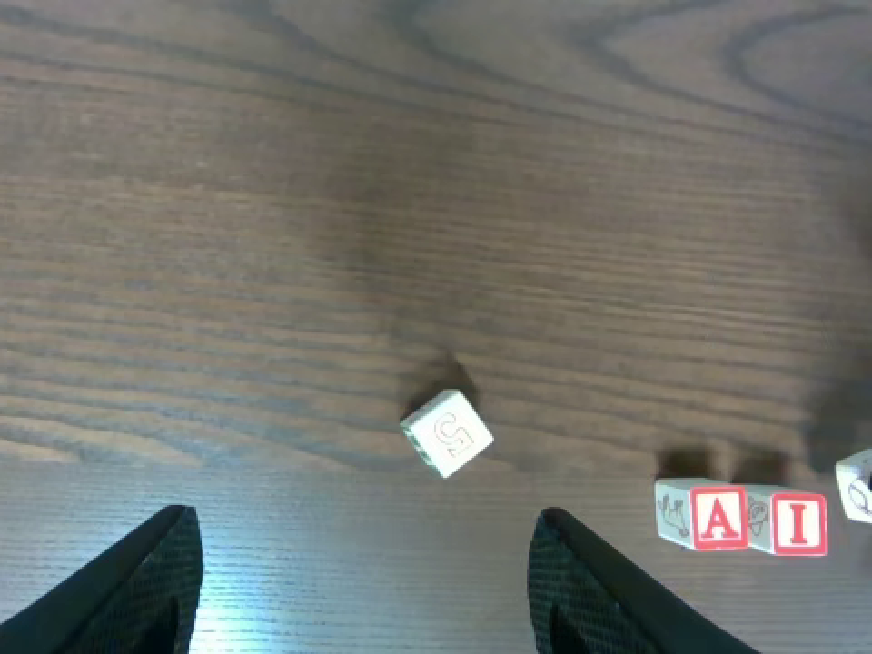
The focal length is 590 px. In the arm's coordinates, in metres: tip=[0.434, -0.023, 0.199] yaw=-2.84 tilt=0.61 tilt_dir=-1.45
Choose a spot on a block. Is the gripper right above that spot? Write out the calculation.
Block: at (447, 433)
Going straight down, the gripper lands at: (306, 449)
Error right in the picture ≈ 0.065 m
Error up in the picture ≈ 0.010 m
Picture right, in the arm's axes = (cos(yaw), sin(yaw)) = (cos(-2.84), sin(-2.84)) = (-0.955, -0.297)
Picture up, in the arm's axes = (-sin(yaw), cos(yaw)) = (0.297, -0.955)
Move = error right * picture right + error up * picture up = 0.065 * (-0.955, -0.297) + 0.010 * (0.297, -0.955) = (-0.059, -0.029) m
Goal = tip + move = (0.434, -0.023) + (-0.059, -0.029) = (0.375, -0.052) m
Distance to move = sqrt((-0.059)^2 + (-0.029)^2) = 0.066 m
Lined up (within 0.02 m)? 0.066 >= 0.02, so no
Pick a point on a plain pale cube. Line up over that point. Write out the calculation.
Plain pale cube: at (862, 505)
Going straight down, the gripper lands at: (306, 449)
Error right in the picture ≈ 0.286 m
Error up in the picture ≈ -0.027 m
Picture right, in the arm's axes = (cos(yaw), sin(yaw)) = (cos(-2.84), sin(-2.84)) = (-0.955, -0.297)
Picture up, in the arm's axes = (-sin(yaw), cos(yaw)) = (0.297, -0.955)
Move = error right * picture right + error up * picture up = 0.286 * (-0.955, -0.297) + (-0.027) * (0.297, -0.955) = (-0.281, -0.059) m
Goal = tip + move = (0.434, -0.023) + (-0.281, -0.059) = (0.153, -0.082) m
Distance to move = sqrt((-0.281)^2 + (-0.059)^2) = 0.287 m
Lined up to begin with (within 0.02 m)? 0.287 >= 0.02, so no
